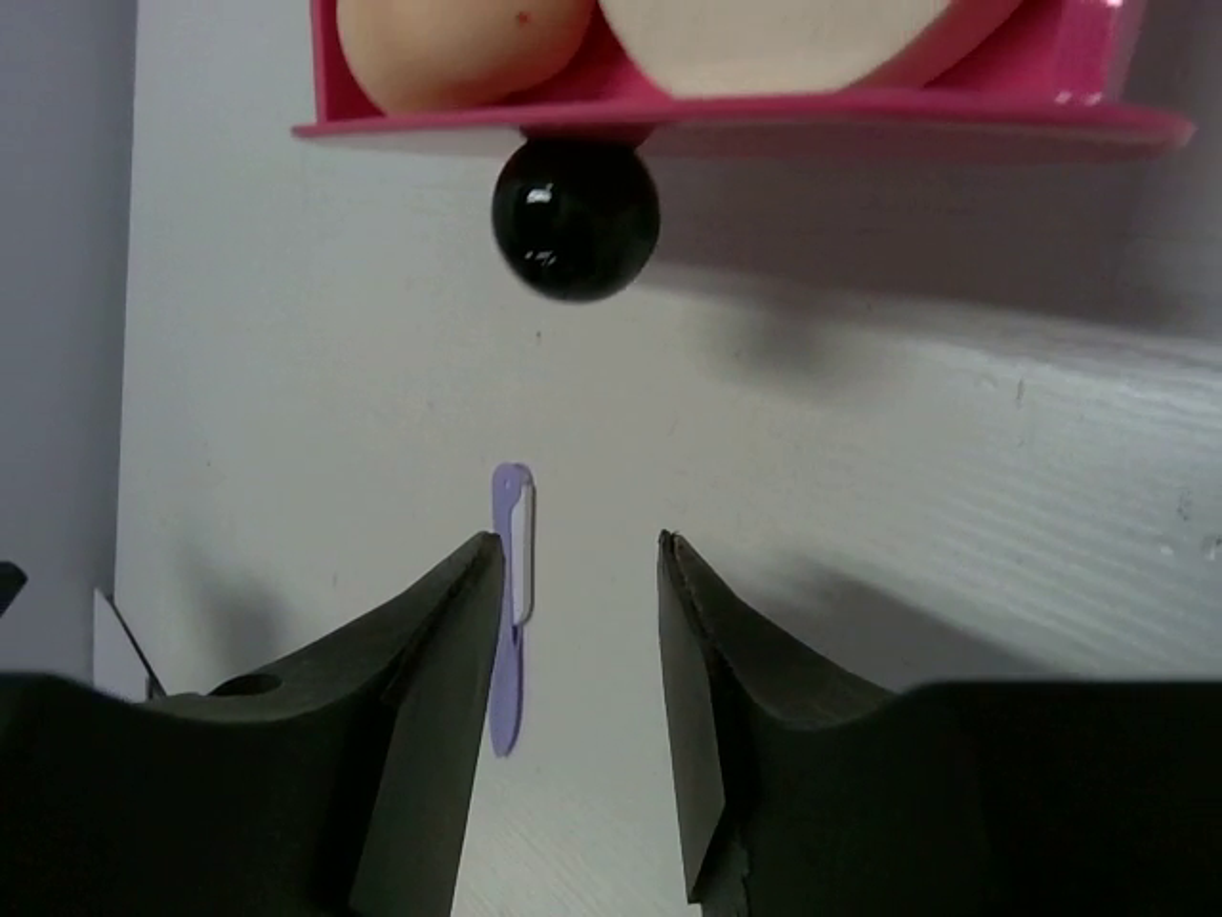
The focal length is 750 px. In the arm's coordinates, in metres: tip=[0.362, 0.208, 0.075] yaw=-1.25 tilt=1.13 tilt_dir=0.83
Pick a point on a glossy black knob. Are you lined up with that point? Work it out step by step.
Glossy black knob: pixel (575, 201)
Going straight down, the gripper lands at: (755, 540)
Error right in the image ≈ 0.018 m, after correcting for the viewing angle (in raw pixels, the point is left of the landing spot)
Error up in the image ≈ 0.061 m
Image right, in the arm's axes = (cos(yaw), sin(yaw)) = (cos(-1.25), sin(-1.25)) = (0.315, -0.949)
Image up, in the arm's axes = (-sin(yaw), cos(yaw)) = (0.949, 0.315)
Move = error right * image right + error up * image up = 0.018 * (0.315, -0.949) + 0.061 * (0.949, 0.315) = (0.064, 0.002) m
Goal = tip + move = (0.362, 0.208) + (0.064, 0.002) = (0.426, 0.210) m
Length of the move = sqrt(0.064^2 + 0.002^2) = 0.064 m
Lined up (within 0.02 m)? 0.064 >= 0.02, so no
